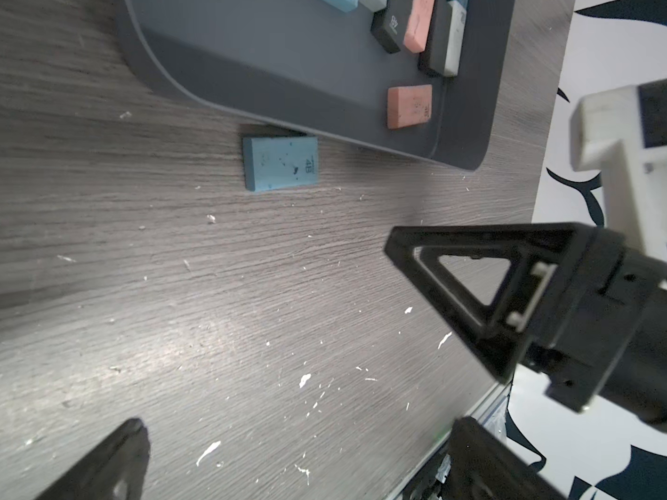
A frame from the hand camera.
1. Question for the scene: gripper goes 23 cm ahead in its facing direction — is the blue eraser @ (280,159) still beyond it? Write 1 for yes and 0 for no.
0
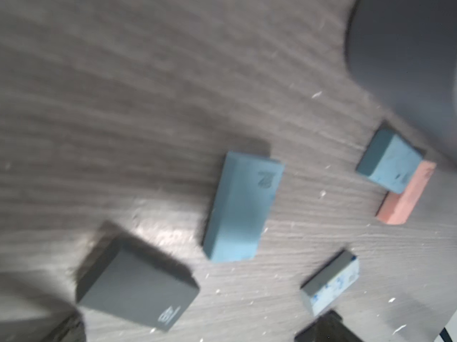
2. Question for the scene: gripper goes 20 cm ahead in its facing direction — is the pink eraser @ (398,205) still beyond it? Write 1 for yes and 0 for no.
0
